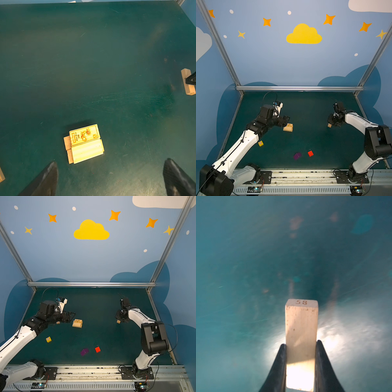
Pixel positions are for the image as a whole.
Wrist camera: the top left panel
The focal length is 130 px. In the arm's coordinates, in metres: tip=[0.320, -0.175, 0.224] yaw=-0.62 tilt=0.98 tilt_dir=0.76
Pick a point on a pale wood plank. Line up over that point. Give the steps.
Pale wood plank: at (188, 87)
Spot straight below the gripper: (79, 167)
Offset right in the image: about 0.283 m
Offset up in the image: about 0.186 m
Image right, in the arm's axes = (cos(yaw), sin(yaw)) = (cos(-0.62), sin(-0.62)) = (0.814, -0.581)
Image up, in the arm's axes = (-sin(yaw), cos(yaw)) = (0.581, 0.814)
Move = offset right * image right + offset up * image up = 0.283 * (0.814, -0.581) + 0.186 * (0.581, 0.814) = (0.338, -0.013) m
Target = tip + move = (0.320, -0.175) + (0.338, -0.013) = (0.658, -0.188) m
Length of the move = sqrt(0.338^2 + (-0.013)^2) = 0.338 m
Lined up before the move (within 0.02 m)? 0.338 >= 0.02, so no
